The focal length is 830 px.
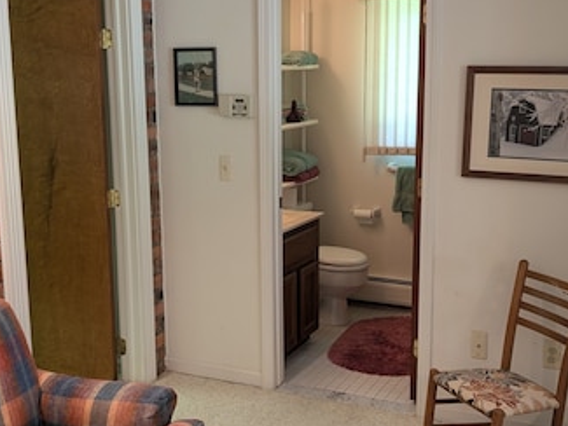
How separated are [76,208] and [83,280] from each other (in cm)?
36

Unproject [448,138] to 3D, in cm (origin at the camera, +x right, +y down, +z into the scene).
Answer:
(68, -31, 348)

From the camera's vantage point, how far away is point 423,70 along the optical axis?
352 cm

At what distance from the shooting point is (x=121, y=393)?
2.65 meters

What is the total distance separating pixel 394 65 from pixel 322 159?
2.57 ft

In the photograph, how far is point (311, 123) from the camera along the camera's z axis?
17.5 feet

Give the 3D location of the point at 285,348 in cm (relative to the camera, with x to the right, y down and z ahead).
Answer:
(1, 71, 432)

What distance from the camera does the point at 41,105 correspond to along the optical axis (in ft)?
13.0

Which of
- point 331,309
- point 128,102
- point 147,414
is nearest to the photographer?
point 147,414

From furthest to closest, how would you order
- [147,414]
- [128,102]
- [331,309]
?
[331,309], [128,102], [147,414]

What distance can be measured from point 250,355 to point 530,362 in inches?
52.7

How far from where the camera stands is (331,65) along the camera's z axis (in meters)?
5.40

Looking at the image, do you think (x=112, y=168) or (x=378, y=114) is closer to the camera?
(x=112, y=168)

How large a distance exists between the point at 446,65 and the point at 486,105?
0.24 m

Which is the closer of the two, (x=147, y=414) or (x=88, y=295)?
(x=147, y=414)

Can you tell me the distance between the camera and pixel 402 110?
527cm

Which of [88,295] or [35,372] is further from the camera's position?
[88,295]

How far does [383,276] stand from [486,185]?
2112mm

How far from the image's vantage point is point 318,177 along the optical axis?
5.58 meters

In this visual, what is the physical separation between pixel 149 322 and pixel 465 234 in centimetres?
160

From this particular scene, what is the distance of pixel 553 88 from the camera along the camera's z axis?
327 cm

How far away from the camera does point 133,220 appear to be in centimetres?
394

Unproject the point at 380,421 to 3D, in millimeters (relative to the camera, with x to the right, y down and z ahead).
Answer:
(427, 930, 3704)
